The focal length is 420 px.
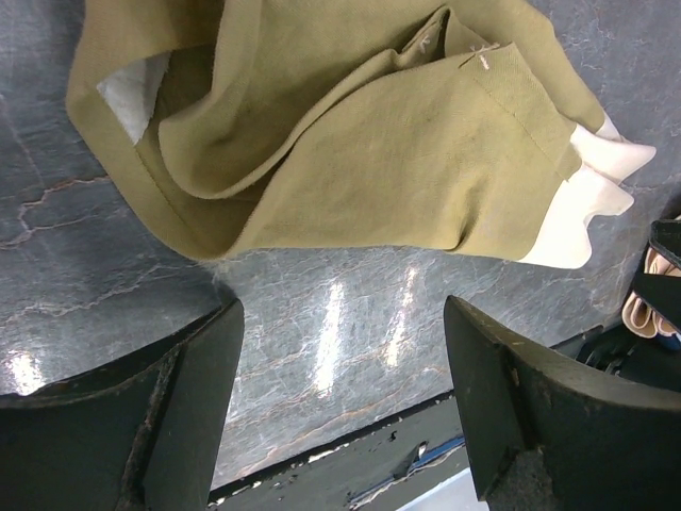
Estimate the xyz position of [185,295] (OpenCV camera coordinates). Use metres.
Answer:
(-0.053, 0.013, 0.138)

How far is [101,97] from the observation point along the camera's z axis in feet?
0.311

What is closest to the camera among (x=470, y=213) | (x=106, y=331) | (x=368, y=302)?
(x=106, y=331)

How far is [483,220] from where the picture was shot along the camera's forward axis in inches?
6.84

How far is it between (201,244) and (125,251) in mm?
22

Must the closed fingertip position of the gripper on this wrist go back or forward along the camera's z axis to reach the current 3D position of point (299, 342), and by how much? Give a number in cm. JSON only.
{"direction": "forward", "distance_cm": 2.9}

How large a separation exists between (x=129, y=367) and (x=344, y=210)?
0.264ft

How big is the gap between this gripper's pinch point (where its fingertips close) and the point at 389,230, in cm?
3.4

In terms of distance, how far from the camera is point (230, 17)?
7.7 centimetres

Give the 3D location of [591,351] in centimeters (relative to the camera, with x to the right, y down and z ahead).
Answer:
(22.7, 8.8, 38.4)

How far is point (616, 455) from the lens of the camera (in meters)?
0.056

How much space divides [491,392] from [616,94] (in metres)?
0.192

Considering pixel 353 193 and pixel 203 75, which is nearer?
pixel 203 75

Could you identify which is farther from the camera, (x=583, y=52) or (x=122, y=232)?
(x=583, y=52)

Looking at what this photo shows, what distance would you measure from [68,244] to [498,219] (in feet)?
0.519

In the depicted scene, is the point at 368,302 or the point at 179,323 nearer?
the point at 179,323

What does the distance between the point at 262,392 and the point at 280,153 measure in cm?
11.3

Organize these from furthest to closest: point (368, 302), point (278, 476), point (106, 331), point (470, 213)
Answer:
point (278, 476) > point (368, 302) > point (470, 213) > point (106, 331)

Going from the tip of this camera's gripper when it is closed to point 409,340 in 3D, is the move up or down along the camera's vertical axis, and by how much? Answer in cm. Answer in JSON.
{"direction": "down", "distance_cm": 2.6}

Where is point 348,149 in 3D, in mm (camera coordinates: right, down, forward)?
(1, -33, 129)

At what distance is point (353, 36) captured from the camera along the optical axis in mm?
112

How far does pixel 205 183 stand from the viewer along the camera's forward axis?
0.111 metres

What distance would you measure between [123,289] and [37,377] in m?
0.038

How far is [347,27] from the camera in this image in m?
0.109

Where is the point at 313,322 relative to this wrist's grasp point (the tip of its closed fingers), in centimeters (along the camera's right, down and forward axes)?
(-1.2, 0.9, 2.8)

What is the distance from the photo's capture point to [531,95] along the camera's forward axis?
145mm

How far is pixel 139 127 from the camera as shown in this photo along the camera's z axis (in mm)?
104
